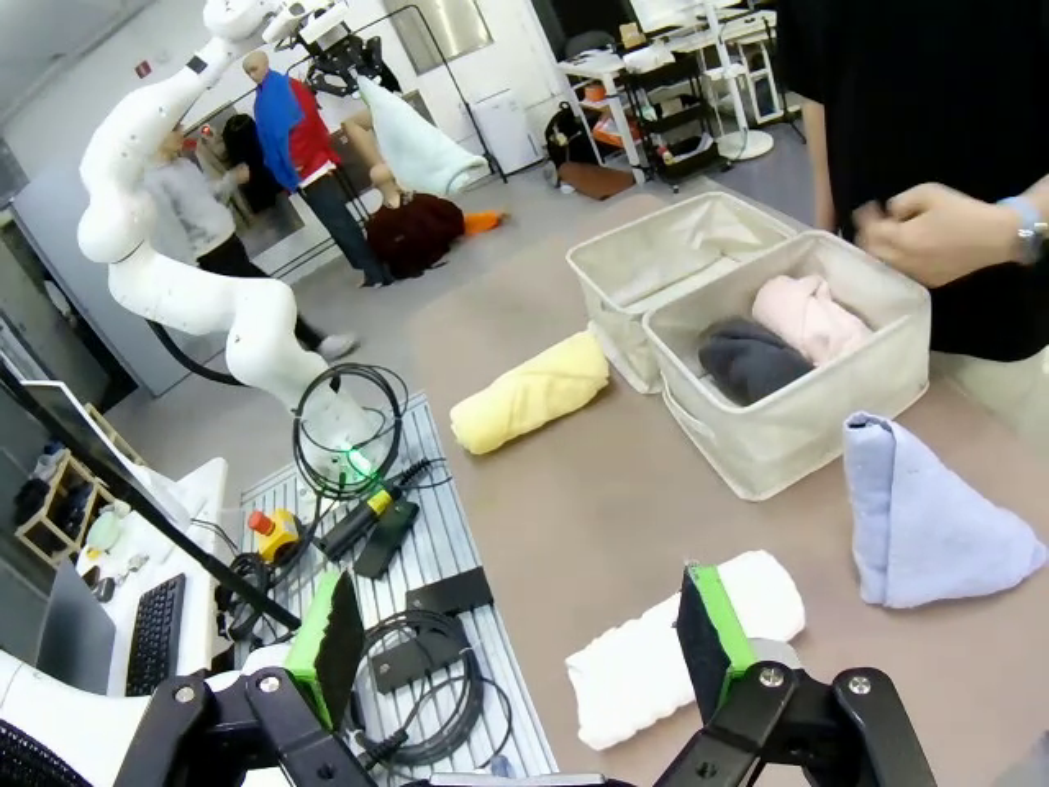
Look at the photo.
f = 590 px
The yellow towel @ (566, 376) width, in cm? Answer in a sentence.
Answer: The yellow towel @ (566, 376) is roughly 8.3 cm across.
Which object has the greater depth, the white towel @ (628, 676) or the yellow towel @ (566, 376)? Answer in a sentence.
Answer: Of the two, the white towel @ (628, 676) and the yellow towel @ (566, 376), the farther is the yellow towel.
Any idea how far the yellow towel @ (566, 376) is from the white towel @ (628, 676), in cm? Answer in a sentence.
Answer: A string stretched from the yellow towel @ (566, 376) to the white towel @ (628, 676) would measure 41.5 cm.
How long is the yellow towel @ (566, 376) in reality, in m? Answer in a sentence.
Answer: The real-world length of the yellow towel @ (566, 376) comes to approximately 0.220 m.
